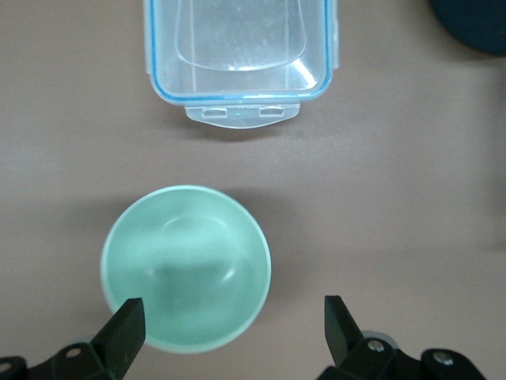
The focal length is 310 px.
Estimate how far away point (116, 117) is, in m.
0.282
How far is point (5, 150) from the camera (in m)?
0.280
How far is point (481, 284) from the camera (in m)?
0.298
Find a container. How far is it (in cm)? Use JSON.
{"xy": [239, 62], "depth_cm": 26.3}
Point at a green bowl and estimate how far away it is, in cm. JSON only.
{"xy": [186, 249], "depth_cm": 28.8}
